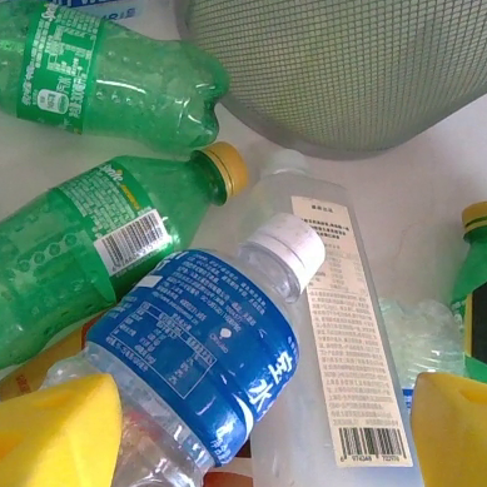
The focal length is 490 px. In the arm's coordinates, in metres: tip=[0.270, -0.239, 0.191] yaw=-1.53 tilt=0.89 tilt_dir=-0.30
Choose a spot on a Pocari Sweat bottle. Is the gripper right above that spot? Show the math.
Pocari Sweat bottle: pixel (199, 347)
Spot straight below the gripper: (192, 403)
Gap right in the picture ≈ 0.002 m
Gap up in the picture ≈ 0.016 m
Picture right, in the arm's axes = (cos(yaw), sin(yaw)) = (cos(-1.53), sin(-1.53)) = (0.041, -0.999)
Picture up, in the arm's axes = (-sin(yaw), cos(yaw)) = (0.999, 0.041)
Move = gap right × picture right + gap up × picture up = 0.002 × (0.041, -0.999) + 0.016 × (0.999, 0.041) = (0.016, -0.001) m
Target = tip + move = (0.270, -0.239) + (0.016, -0.001) = (0.286, -0.240) m
Distance to move = √(0.016² + (-0.001)²) = 0.016 m
Lined up (within 0.02 m)? 0.016 < 0.02, so yes
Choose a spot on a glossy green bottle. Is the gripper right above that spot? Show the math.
Glossy green bottle: pixel (1, 286)
Spot straight below the gripper: (192, 403)
Gap right in the picture ≈ -0.062 m
Gap up in the picture ≈ 0.045 m
Picture right, in the arm's axes = (cos(yaw), sin(yaw)) = (cos(-1.53), sin(-1.53)) = (0.041, -0.999)
Picture up, in the arm's axes = (-sin(yaw), cos(yaw)) = (0.999, 0.041)
Move = gap right × picture right + gap up × picture up = -0.062 × (0.041, -0.999) + 0.045 × (0.999, 0.041) = (0.042, 0.064) m
Target = tip + move = (0.270, -0.239) + (0.042, 0.064) = (0.312, -0.175) m
Distance to move = √(0.042² + 0.064²) = 0.077 m
Lined up (within 0.02 m)? 0.077 ≥ 0.02, so no
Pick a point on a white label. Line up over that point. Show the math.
White label: pixel (366, 428)
Spot straight below the gripper: (192, 403)
Gap right in the picture ≈ 0.073 m
Gap up in the picture ≈ -0.009 m
Picture right, in the arm's axes = (cos(yaw), sin(yaw)) = (cos(-1.53), sin(-1.53)) = (0.041, -0.999)
Picture up, in the arm's axes = (-sin(yaw), cos(yaw)) = (0.999, 0.041)
Move = gap right × picture right + gap up × picture up = 0.073 × (0.041, -0.999) + (-0.009) × (0.999, 0.041) = (-0.006, -0.073) m
Target = tip + move = (0.270, -0.239) + (-0.006, -0.073) = (0.264, -0.312) m
Distance to move = √((-0.006)² + (-0.073)²) = 0.073 m
Lined up before the move (within 0.02 m)? 0.073 ≥ 0.02, so no
